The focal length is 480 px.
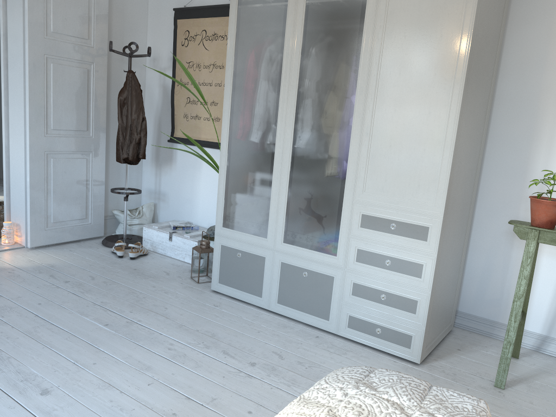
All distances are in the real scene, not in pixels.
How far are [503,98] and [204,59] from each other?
2333mm

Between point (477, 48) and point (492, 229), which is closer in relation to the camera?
point (477, 48)

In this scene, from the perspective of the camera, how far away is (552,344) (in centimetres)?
274

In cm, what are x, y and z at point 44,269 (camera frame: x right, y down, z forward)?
(-163, 37, 336)

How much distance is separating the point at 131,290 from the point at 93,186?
54.7 inches

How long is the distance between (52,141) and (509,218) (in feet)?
10.8

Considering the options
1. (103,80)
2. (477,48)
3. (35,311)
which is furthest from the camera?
(103,80)

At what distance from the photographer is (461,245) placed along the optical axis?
2744mm

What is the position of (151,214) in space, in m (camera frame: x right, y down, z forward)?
(-1.17, -0.02, 4.47)

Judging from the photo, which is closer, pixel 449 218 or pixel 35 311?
pixel 449 218

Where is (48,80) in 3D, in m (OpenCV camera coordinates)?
(-1.73, -1.03, 3.63)

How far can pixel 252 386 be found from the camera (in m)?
2.12

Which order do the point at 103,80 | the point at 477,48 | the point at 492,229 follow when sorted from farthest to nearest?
the point at 103,80 → the point at 492,229 → the point at 477,48

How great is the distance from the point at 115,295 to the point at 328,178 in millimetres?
2941

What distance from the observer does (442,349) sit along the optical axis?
267 cm

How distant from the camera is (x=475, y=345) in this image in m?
2.77

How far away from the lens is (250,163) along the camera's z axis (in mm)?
5930

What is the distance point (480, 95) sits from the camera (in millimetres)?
2471

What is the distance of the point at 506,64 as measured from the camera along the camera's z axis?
274 cm

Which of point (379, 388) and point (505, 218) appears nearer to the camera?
point (379, 388)

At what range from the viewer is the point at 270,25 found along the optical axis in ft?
19.4

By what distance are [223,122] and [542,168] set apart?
1.88 m

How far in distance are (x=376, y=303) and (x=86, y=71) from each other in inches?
116
